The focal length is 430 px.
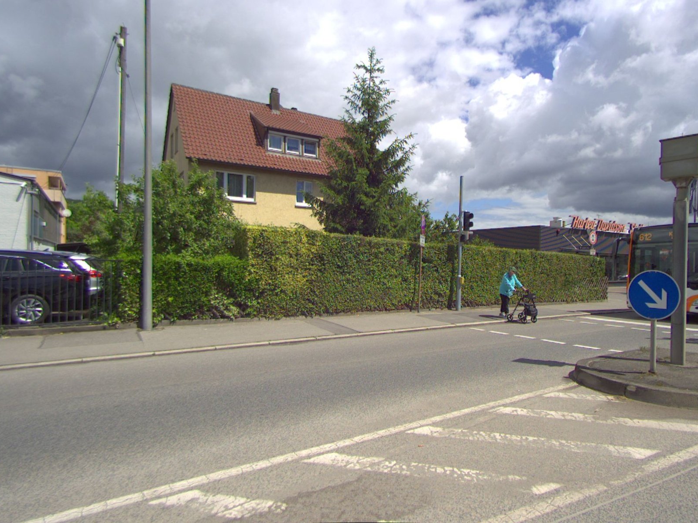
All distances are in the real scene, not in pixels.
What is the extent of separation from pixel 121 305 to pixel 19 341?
1.84m

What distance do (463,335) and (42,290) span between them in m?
8.71

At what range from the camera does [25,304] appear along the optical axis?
29.4ft

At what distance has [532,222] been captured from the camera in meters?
30.2

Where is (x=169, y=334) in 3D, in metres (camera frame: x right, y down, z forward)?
(-3.44, 1.36, 8.44)

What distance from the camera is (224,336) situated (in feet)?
27.3

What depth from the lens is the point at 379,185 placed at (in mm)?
14850

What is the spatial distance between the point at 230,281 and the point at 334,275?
9.04 feet

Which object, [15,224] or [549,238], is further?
[549,238]

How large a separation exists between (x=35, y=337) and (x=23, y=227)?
71.0 feet

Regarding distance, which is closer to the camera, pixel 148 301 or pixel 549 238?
pixel 148 301

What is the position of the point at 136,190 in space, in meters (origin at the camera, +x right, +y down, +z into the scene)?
(-4.94, -1.60, 10.30)

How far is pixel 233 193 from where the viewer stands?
23.3 meters

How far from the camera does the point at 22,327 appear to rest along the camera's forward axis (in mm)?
8182

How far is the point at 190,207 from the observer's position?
9.97 metres

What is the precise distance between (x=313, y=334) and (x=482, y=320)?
16.9ft

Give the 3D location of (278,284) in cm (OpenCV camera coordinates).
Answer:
(-175, 55, 1079)

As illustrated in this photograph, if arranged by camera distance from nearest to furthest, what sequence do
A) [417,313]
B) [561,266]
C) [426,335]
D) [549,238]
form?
[426,335] → [417,313] → [561,266] → [549,238]

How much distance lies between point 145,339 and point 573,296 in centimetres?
1668

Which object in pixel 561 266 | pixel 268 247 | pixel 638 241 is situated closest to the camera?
pixel 268 247

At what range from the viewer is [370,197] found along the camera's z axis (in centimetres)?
1538

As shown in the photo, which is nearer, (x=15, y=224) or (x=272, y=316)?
(x=272, y=316)

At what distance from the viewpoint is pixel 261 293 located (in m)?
10.6
